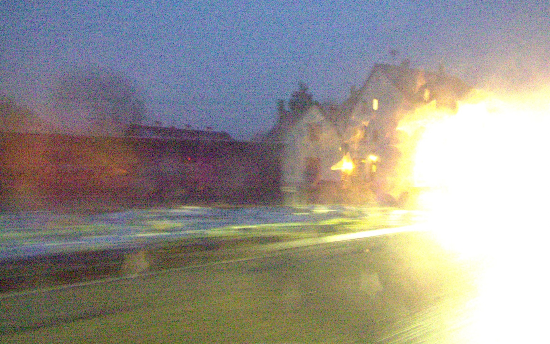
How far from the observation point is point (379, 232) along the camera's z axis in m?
7.53

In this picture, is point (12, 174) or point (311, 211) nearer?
point (311, 211)

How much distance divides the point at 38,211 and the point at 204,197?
1312 cm

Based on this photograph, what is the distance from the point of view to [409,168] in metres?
30.5

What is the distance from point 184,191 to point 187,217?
15.7 meters

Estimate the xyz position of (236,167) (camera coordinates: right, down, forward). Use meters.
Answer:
(-3.63, -0.54, 25.19)

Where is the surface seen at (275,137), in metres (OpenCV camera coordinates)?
(-0.16, -3.35, 26.78)

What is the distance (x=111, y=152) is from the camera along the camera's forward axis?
73.4 ft

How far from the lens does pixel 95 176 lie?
79.9ft

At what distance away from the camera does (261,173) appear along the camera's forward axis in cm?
2590

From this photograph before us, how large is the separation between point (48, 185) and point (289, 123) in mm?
20301

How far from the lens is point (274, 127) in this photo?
1279 inches

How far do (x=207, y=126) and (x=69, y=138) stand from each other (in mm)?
21338

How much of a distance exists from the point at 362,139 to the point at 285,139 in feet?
53.8

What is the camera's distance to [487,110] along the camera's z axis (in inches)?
1332

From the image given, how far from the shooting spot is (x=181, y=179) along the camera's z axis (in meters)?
24.1

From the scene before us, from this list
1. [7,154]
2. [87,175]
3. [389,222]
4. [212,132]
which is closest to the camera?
[389,222]

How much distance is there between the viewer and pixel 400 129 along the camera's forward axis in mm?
31478

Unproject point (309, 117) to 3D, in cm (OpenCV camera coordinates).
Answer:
(306, -513, 2653)

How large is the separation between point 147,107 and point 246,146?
14.0 m

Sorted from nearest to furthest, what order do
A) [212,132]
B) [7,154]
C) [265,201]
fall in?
[265,201] < [7,154] < [212,132]

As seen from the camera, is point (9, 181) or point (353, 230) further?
point (9, 181)

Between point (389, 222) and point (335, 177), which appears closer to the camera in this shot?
point (389, 222)
